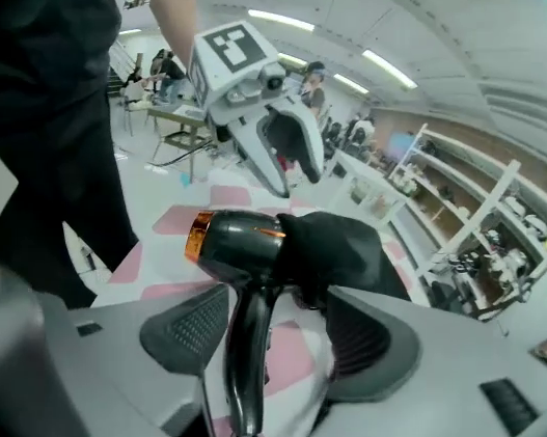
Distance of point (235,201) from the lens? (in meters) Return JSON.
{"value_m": 0.304}

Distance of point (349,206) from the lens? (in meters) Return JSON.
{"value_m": 2.505}

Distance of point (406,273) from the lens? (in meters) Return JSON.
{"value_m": 0.329}

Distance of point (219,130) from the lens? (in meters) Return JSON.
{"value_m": 0.162}

